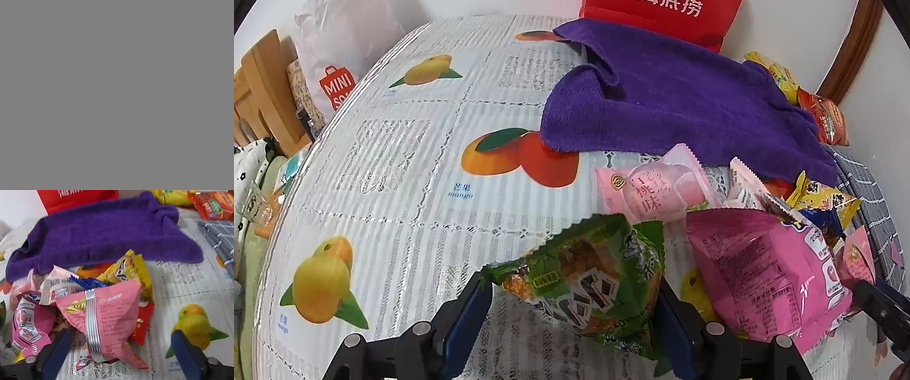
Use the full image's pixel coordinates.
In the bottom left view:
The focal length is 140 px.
- Seen from the camera, which is farther off, the pink packet seen at (x=105, y=317) or the surface at (x=192, y=326)?
= surface at (x=192, y=326)
- Tell me the distance between the camera and the surface at (x=15, y=257). In mm, please. Just the number.
= 255
- Depth estimate for the surface at (x=131, y=301), please. In mm, please. Just the number.
= 113
- Let me check the distance from the pink packet seen at (x=105, y=317) to the surface at (x=15, y=257). In mm, please. Just the number.
= 275
- depth from camera for the surface at (x=216, y=345)
In mm, please. Just the number.
= 130
